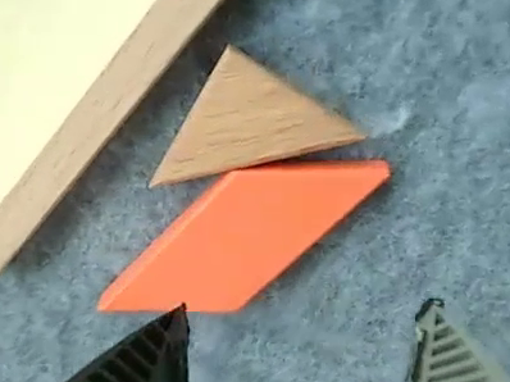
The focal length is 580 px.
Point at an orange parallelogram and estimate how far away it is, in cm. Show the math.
Location: (262, 214)
Edge pixels: (205, 193), (276, 274)
Span in pixels = sqrt((276 - 205)^2 + (274 - 193)^2) = 108 px
Real span: about 2.5 cm
Depth = focal length * real span / span in pixels = 580 * 2.5 / 108 = 13.4 cm
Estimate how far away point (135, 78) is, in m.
0.121
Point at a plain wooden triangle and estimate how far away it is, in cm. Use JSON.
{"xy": [247, 121], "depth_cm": 12.0}
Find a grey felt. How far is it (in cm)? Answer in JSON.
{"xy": [474, 48], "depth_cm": 12.1}
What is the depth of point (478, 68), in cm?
12.3
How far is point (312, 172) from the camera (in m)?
0.123
